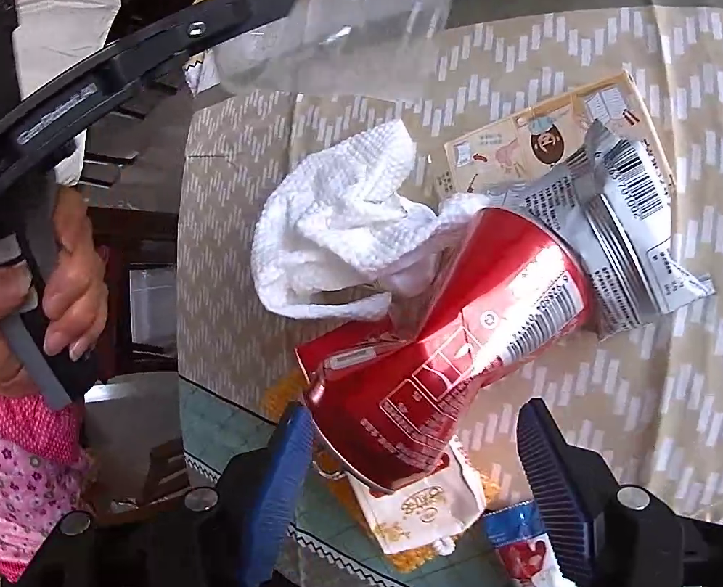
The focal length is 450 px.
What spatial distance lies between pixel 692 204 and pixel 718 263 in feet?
0.093

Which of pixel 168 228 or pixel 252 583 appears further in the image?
pixel 168 228

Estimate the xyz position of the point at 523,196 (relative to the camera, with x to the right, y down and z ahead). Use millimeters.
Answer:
(64, -39, 168)

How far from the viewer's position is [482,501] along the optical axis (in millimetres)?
179

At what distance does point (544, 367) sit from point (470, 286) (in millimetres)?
84

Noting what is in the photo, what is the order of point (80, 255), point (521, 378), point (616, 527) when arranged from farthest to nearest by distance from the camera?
1. point (521, 378)
2. point (80, 255)
3. point (616, 527)

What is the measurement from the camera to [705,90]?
14.1 cm

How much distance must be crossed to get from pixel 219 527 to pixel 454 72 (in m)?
0.241

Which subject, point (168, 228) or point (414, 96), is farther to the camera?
point (168, 228)

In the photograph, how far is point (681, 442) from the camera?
153 millimetres

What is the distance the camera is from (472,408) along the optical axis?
0.736 feet

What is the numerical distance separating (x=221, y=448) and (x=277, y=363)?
0.131 meters

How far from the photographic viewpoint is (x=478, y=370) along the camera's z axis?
0.457 feet

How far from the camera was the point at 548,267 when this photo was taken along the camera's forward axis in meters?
0.142

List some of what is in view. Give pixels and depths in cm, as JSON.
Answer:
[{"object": "white paper towel", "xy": [340, 218], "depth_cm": 19.3}, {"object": "small carton", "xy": [543, 145], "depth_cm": 18.4}, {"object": "silver wrapper", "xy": [630, 232], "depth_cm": 13.2}, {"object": "crushed red can", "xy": [448, 334], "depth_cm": 14.0}, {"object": "white sachet", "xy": [419, 508], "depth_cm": 18.4}]

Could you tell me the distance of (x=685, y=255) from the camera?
0.508 feet

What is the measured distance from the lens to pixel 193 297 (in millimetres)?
411

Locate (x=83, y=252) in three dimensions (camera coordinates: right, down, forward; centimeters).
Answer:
(-12.3, -1.9, 16.9)
